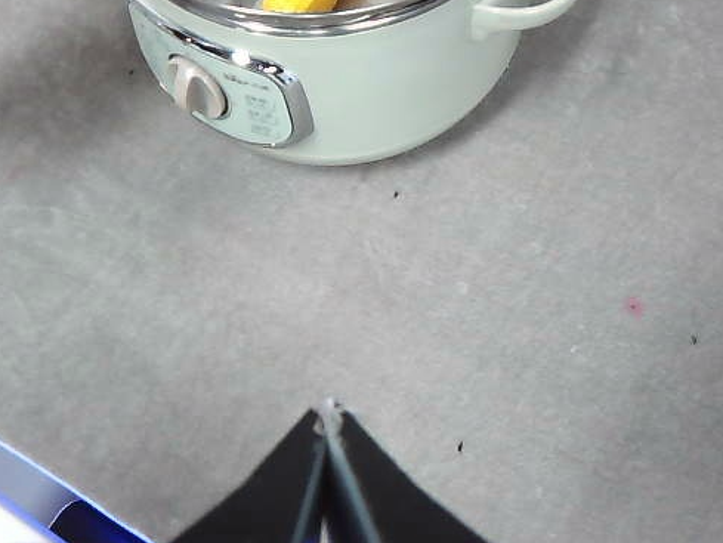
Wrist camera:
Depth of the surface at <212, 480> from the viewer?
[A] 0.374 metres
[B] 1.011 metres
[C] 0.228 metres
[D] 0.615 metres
A
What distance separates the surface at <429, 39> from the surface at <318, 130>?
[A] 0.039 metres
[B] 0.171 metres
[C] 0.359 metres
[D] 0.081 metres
D
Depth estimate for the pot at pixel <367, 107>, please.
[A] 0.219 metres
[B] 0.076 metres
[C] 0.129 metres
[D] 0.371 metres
D
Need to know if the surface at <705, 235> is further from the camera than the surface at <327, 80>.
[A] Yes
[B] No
A
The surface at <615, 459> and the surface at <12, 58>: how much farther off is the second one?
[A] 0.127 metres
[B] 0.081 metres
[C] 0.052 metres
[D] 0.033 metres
A
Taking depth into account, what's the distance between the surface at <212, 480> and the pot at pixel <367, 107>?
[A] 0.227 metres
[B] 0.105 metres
A
